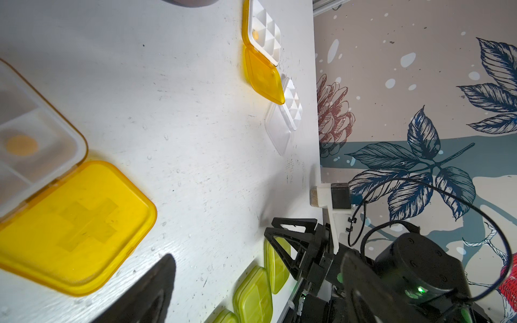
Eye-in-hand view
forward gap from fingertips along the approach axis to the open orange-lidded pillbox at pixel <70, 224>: 0.029 metres
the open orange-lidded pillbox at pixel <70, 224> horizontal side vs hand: Left
